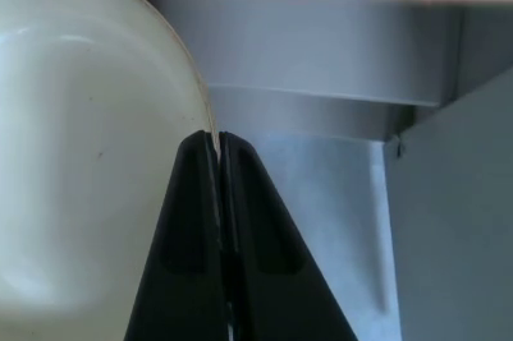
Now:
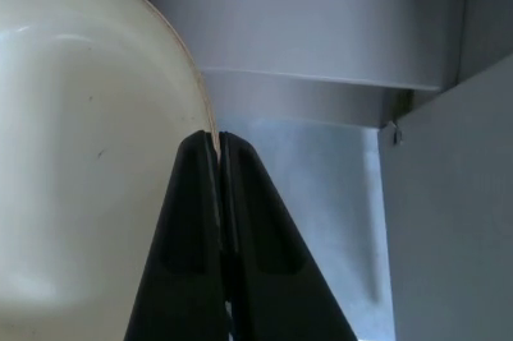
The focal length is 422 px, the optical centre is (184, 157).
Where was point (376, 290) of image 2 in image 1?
[384, 300]
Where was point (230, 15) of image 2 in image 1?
[239, 37]
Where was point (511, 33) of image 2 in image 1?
[501, 55]
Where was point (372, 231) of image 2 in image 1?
[379, 243]
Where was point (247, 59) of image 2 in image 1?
[255, 77]
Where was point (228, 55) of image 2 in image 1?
[237, 74]
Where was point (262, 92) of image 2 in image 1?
[270, 107]
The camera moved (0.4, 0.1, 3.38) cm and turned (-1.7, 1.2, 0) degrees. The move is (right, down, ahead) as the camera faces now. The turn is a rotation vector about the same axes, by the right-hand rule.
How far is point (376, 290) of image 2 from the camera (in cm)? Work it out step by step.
In image 1: (384, 300)
Lens distortion: small
Without the rotation = (384, 300) rotated by (1.7, -1.2, 0) degrees = (371, 285)
Disparity in x = 371 - 376 = -5 px, too small to triangulate
Depth ≈ 89.3 cm
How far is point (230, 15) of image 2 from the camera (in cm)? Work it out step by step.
In image 1: (239, 37)
Lens distortion: small
Without the rotation = (239, 37) rotated by (1.7, -1.2, 0) degrees = (230, 24)
Disparity in y = 24 - 15 = 9 px, too small to triangulate
Depth ≈ 59.8 cm
